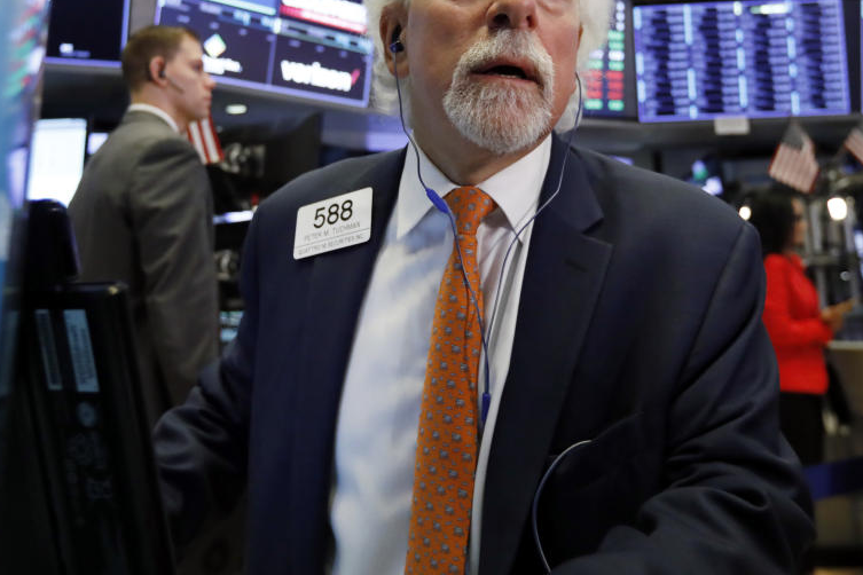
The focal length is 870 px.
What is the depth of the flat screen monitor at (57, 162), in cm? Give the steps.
Edge pixels: (74, 118), (64, 205)
Physical size ≈ 33.9 cm
Size in pixels = √((74 - 64)² + (205 - 118)²) = 88 px
Depth = focal length × physical size / size in pixels = 870 × 33.9 / 88 = 335.1 cm
